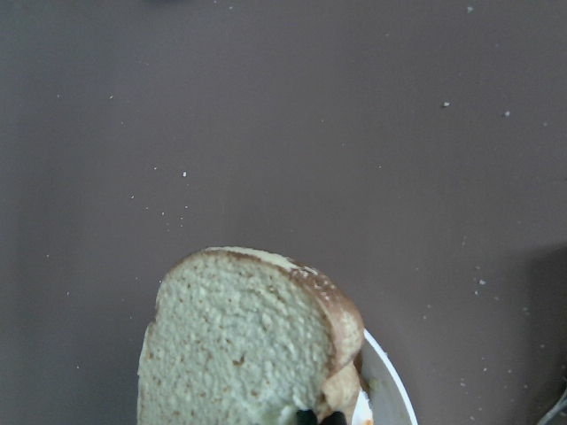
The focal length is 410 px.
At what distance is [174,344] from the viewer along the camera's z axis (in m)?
0.157

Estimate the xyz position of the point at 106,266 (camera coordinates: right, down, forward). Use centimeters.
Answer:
(-18.1, 5.7, 41.8)

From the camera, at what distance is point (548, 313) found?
0.206m

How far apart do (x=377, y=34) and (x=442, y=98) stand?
6.3 cm

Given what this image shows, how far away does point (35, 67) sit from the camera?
1.725ft

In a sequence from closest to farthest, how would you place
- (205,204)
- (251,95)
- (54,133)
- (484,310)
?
(484,310)
(251,95)
(205,204)
(54,133)

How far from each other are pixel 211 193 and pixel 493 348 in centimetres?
22.8

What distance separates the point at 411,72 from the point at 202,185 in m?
0.186

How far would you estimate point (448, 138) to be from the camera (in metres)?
0.236

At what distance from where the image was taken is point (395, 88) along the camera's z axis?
0.256 m

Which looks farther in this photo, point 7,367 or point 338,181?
point 7,367

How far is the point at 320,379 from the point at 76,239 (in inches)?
15.94

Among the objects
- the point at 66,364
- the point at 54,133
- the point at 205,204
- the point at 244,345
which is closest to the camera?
the point at 244,345

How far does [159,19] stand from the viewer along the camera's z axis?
0.388 metres

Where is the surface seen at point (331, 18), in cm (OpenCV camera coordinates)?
(3.3, -13.4, 28.3)

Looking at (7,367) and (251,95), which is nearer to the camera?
(251,95)

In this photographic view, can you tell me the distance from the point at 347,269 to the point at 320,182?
62mm

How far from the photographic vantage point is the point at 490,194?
223 millimetres

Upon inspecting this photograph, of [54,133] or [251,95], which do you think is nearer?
[251,95]

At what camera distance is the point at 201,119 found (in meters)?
0.350

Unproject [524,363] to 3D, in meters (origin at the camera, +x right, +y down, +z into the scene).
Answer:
(0.123, 0.079, 0.211)

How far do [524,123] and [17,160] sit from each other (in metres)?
0.583

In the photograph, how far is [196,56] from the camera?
14.06 inches
